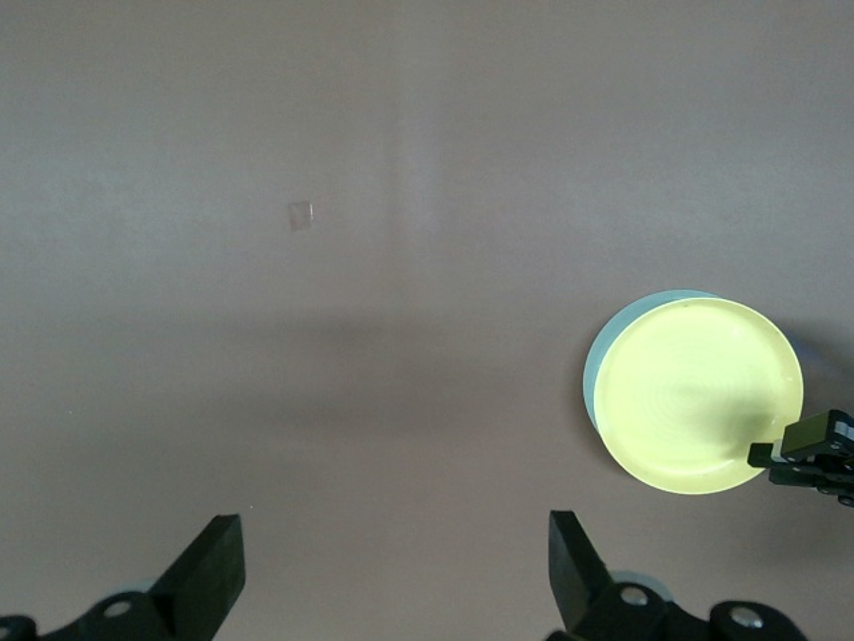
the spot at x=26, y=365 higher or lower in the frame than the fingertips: higher
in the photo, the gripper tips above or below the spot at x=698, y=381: below
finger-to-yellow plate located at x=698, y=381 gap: 41.6 cm
